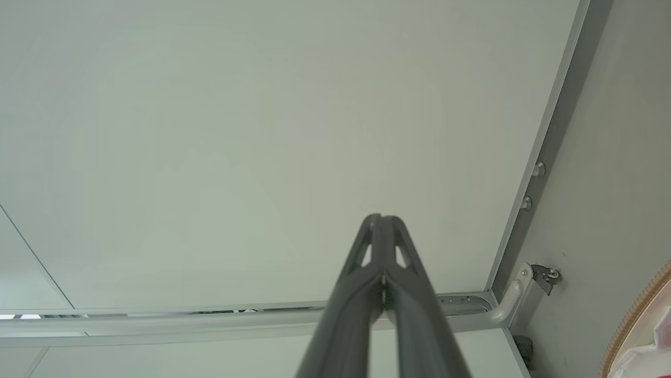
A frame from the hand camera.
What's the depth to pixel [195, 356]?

0.795 m.

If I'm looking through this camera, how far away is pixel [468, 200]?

0.757 m.

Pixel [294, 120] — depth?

0.658 m.

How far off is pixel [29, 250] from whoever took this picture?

0.806 m.

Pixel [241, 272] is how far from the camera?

0.869 m.

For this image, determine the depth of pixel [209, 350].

0.805 m.

